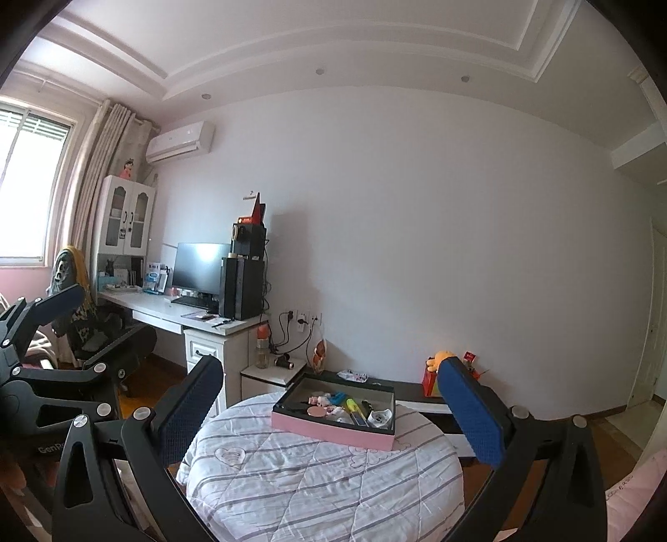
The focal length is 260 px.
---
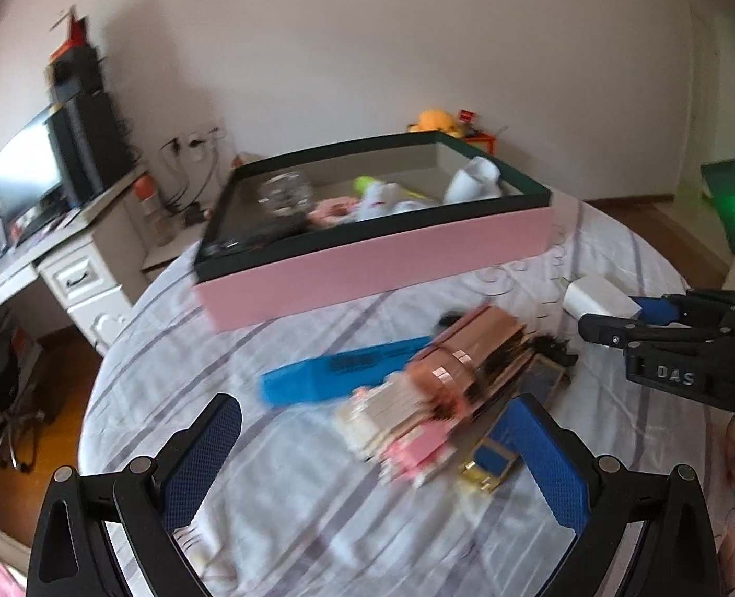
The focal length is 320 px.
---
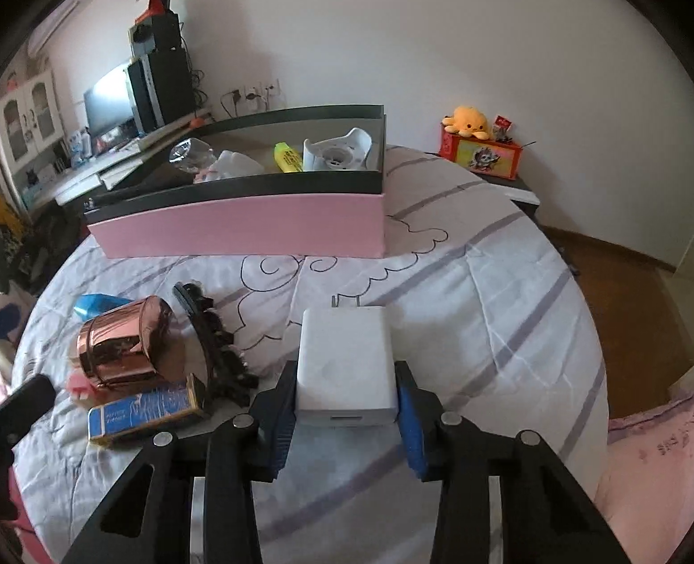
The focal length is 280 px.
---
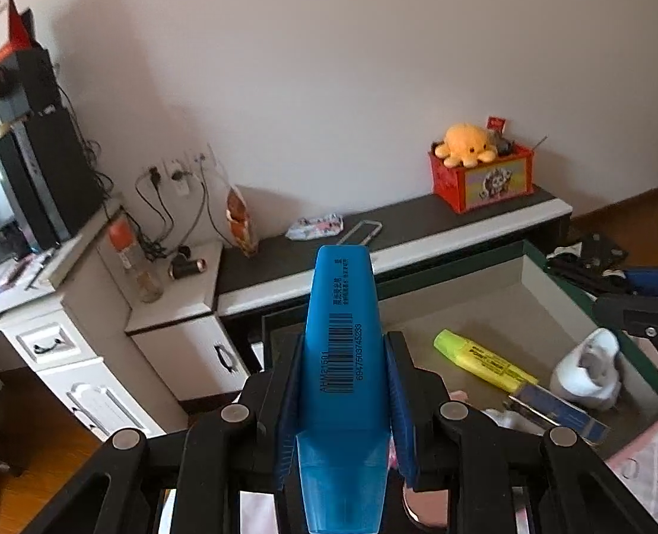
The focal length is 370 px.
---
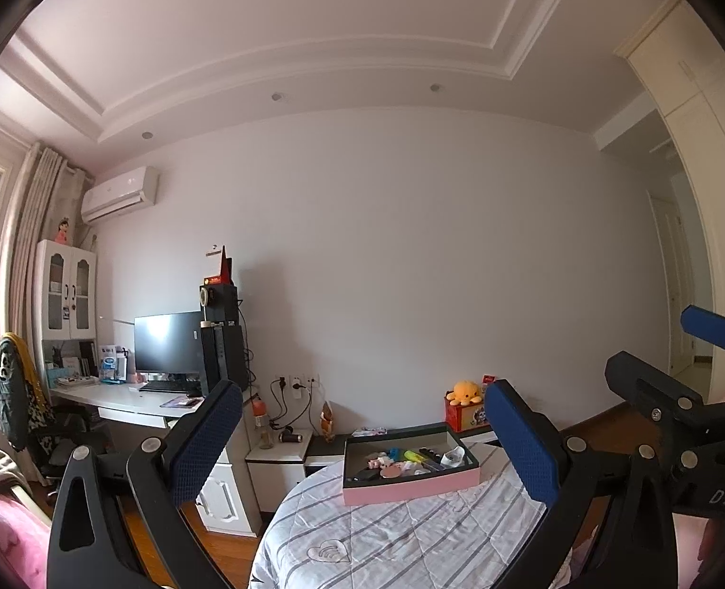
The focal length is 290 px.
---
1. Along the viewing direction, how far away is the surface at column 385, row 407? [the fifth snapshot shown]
1.59 m
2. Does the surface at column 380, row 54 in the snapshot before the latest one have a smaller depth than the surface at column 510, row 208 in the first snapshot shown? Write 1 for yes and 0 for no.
1
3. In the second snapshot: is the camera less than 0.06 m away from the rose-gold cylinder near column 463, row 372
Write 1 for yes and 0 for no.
0
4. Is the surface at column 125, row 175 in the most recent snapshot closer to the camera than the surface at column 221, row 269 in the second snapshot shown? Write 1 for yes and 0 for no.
0
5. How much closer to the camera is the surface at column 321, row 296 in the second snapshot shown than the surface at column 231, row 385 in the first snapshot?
1.08 m
